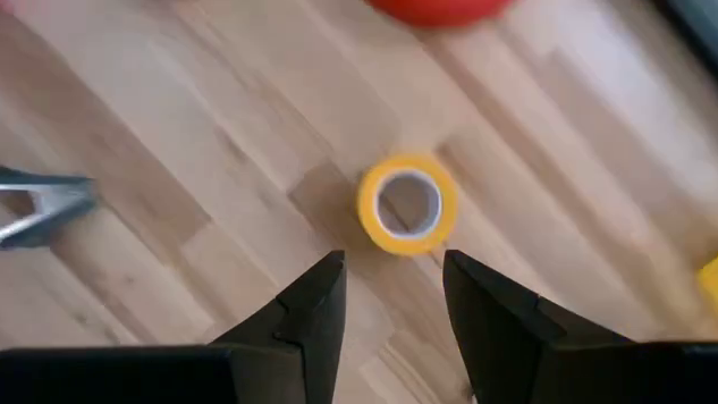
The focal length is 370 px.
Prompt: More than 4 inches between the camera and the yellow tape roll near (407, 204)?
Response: yes

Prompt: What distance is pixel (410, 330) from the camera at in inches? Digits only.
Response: 9.8

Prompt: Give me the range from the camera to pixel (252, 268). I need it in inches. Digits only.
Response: 9.5

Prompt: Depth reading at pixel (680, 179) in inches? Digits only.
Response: 10.1

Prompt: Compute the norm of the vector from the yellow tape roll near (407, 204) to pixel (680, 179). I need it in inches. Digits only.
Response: 7.8

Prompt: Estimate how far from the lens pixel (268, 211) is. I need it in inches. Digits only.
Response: 9.5

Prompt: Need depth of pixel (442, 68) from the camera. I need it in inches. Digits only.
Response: 9.7

